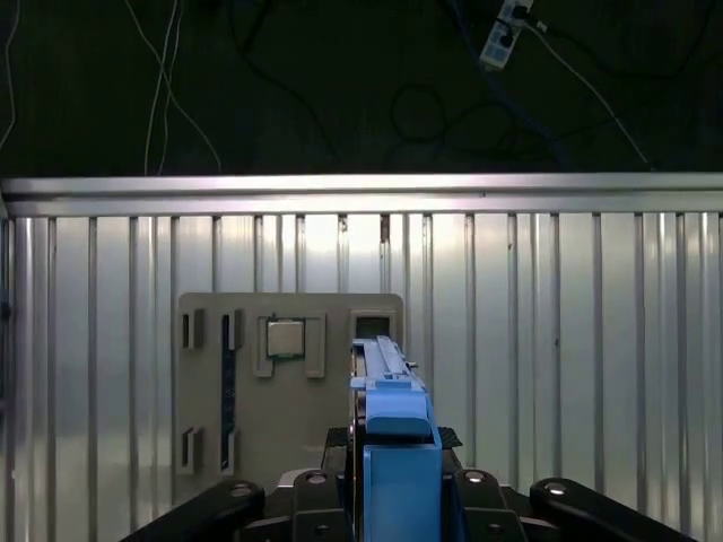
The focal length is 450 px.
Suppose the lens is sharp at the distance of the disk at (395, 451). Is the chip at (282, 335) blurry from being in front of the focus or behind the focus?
Behind the focus
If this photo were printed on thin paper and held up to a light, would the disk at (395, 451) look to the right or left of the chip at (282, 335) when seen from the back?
Left
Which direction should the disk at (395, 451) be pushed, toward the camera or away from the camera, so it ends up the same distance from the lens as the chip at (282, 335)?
Away from the camera
